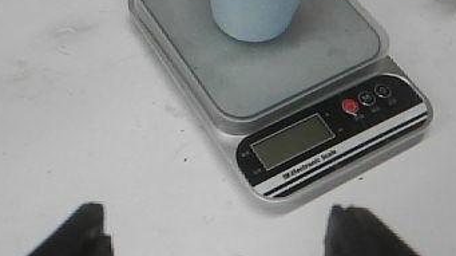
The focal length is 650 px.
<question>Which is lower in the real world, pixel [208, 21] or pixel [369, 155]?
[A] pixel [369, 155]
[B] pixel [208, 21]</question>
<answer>[A]</answer>
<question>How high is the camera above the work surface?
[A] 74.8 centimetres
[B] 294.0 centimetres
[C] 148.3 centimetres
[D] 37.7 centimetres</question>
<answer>[D]</answer>
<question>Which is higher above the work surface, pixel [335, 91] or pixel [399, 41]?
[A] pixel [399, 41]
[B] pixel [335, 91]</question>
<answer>[B]</answer>
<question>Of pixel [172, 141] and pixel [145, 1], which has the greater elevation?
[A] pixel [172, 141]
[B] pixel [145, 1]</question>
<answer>[B]</answer>
